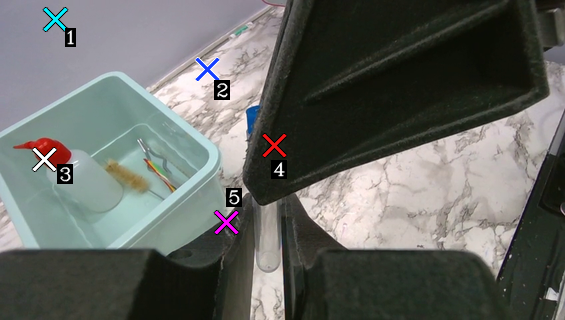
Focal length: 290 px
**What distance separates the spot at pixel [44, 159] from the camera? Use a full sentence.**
From the viewpoint of this photo, the spot at pixel [44, 159] is 37.6cm away.

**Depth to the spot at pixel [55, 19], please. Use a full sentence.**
In camera coordinates, the spot at pixel [55, 19] has a depth of 48.0cm.

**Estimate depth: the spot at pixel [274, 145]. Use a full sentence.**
The spot at pixel [274, 145] sits 8.5cm from the camera.

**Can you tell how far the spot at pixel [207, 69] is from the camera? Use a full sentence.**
The distance from the camera to the spot at pixel [207, 69] comes out to 68.2cm.

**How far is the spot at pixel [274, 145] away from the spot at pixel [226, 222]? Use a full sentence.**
As the crow flies, the spot at pixel [274, 145] to the spot at pixel [226, 222] is 3.5cm.

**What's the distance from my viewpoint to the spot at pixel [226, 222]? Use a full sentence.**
By my estimate, the spot at pixel [226, 222] is 10.1cm from the camera.

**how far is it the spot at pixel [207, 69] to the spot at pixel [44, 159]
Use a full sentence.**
The spot at pixel [44, 159] lies at a distance from the spot at pixel [207, 69] of about 39.8cm.

